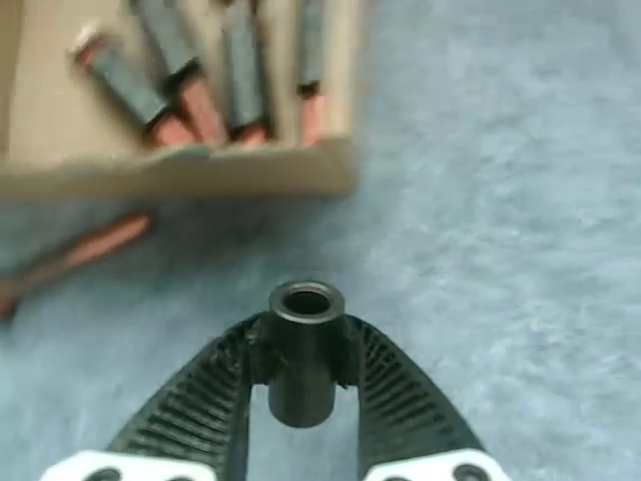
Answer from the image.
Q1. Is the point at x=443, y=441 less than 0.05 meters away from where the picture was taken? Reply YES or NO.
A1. NO

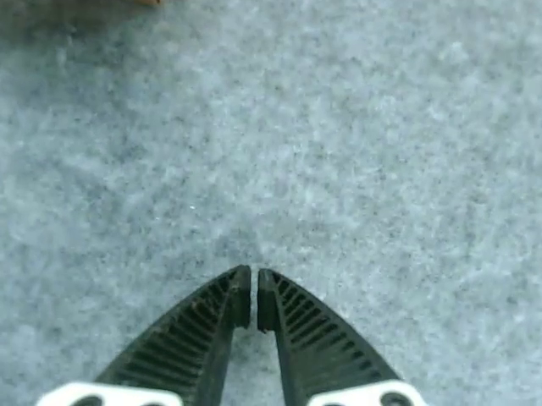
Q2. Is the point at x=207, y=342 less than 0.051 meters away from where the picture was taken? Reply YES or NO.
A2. NO

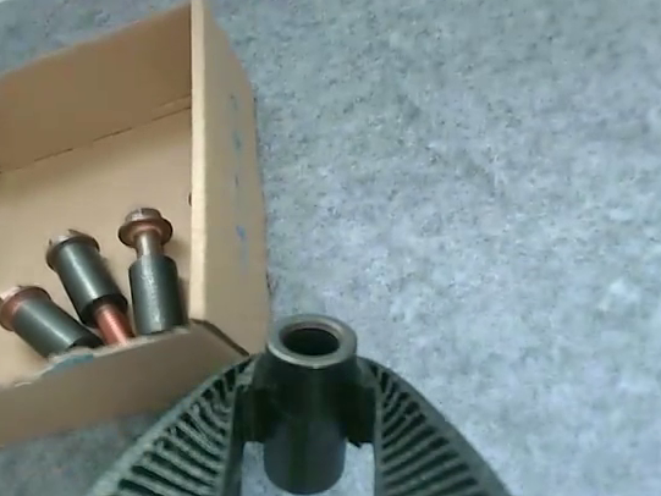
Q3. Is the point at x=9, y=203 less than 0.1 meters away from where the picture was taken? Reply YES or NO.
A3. NO

